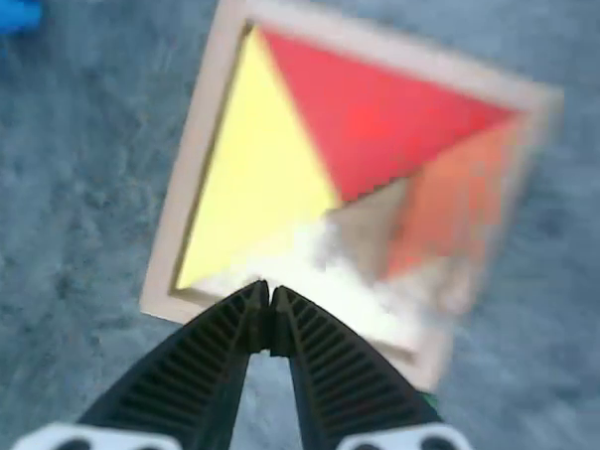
Along the camera's viewing axis, the surface at 557,80 is 16.2 cm out.
The surface at 484,5 sits 15.6 cm from the camera.
From the lens, the surface at 224,245 is about 16.7 cm away.
The depth of the surface at 211,266 is 16.9 cm.
